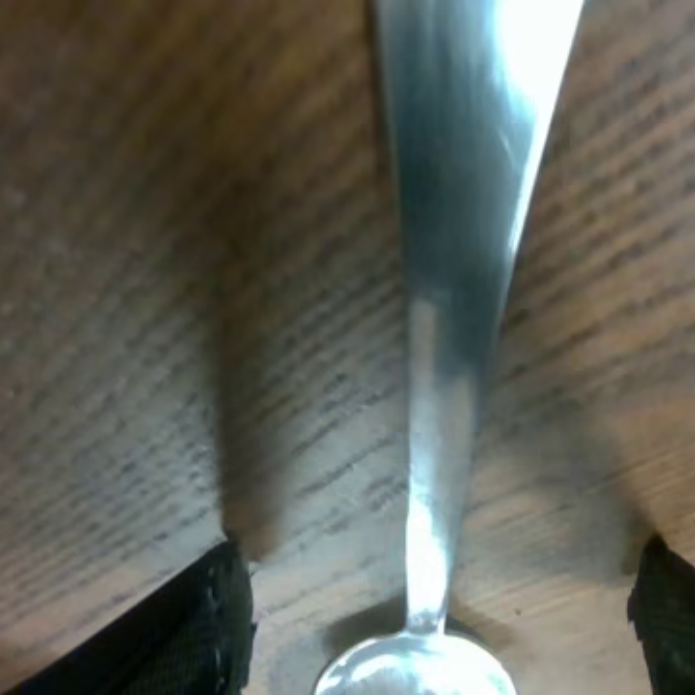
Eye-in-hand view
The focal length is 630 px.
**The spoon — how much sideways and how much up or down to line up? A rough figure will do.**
Right: 0.00 meters and up: 0.07 meters.

